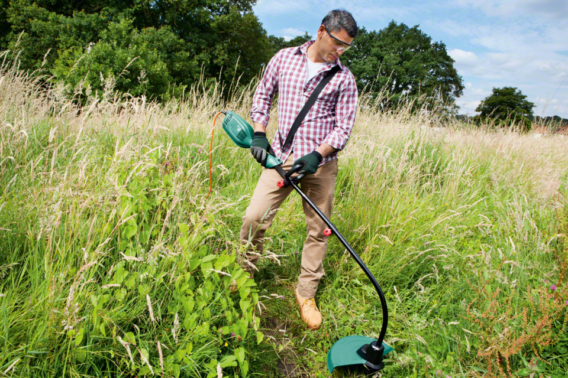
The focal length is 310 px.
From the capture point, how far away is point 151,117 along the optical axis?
3.57 m

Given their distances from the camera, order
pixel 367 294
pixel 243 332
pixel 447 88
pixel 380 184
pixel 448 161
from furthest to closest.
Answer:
pixel 447 88, pixel 448 161, pixel 380 184, pixel 367 294, pixel 243 332

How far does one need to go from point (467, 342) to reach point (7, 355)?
2.13 m

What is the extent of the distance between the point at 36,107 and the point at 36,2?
21467 millimetres

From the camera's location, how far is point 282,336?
2174mm

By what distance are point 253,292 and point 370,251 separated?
1364 mm

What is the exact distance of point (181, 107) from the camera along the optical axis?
4.65 m

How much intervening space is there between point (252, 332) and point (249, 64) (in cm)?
2362

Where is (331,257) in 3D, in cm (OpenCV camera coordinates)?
(43, 62, 280)

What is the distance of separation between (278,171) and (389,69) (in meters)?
34.6

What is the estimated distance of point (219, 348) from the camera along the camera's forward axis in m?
1.62

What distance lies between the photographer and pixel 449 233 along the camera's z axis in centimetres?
296

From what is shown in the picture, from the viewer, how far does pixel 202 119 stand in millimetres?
4449

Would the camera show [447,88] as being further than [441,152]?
Yes

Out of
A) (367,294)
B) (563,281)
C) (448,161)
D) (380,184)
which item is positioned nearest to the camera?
(563,281)

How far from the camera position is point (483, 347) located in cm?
168

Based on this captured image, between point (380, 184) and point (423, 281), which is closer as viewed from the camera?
point (423, 281)

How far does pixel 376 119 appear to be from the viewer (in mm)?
5242

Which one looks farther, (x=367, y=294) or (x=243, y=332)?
(x=367, y=294)

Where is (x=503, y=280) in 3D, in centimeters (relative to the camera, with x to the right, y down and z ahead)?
(141, 59, 198)

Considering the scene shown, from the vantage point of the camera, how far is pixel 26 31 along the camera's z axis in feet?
60.4

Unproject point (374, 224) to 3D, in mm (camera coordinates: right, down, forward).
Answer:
(847, 328, 2867)

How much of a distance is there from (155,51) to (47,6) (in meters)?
10.6
